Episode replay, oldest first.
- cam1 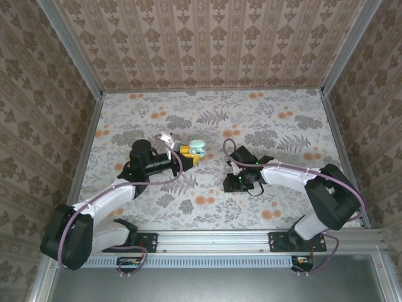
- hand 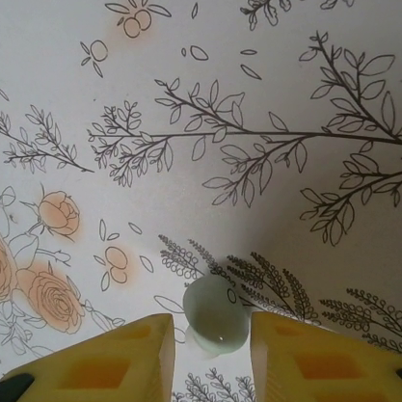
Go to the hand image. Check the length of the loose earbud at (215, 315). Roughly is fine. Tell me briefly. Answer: The estimate for the length of the loose earbud at (215, 315) is 2 cm.
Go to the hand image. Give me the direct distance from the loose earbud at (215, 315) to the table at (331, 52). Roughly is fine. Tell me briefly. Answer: The loose earbud at (215, 315) and the table at (331, 52) are 7 cm apart.
